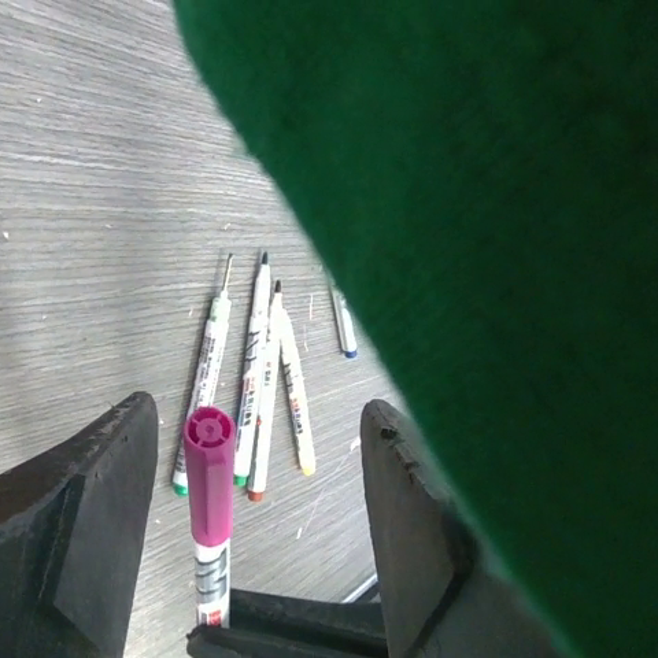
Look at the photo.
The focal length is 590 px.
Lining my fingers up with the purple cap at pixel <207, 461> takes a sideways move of 11 mm to the left.
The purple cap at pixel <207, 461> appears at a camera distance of 138 mm.
